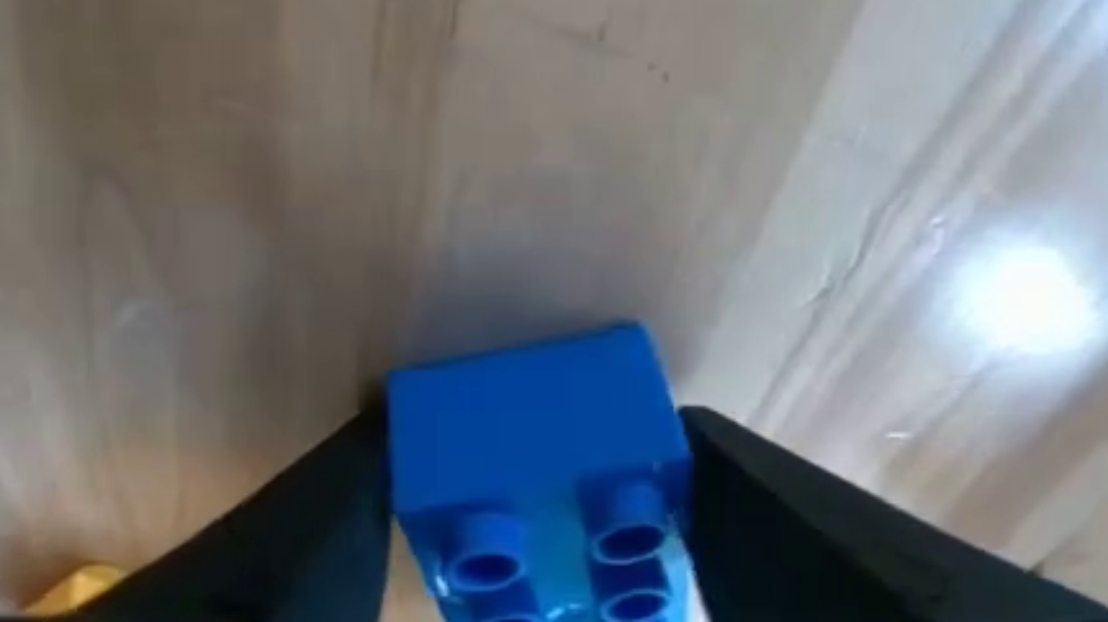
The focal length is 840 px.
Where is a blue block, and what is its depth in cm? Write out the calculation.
Position in the image: (541, 476)
Edge pixels: (419, 563), (686, 511)
Apparent size = √((686 - 419)² + (563 - 511)²) = 272 px
Physical size ≈ 3.0 cm
Distance = focal length · physical size / apparent size = 840 · 3.0 / 272 = 9.3 cm
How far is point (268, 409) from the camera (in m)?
0.10
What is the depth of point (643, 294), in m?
0.10
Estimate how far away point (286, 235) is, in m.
0.08
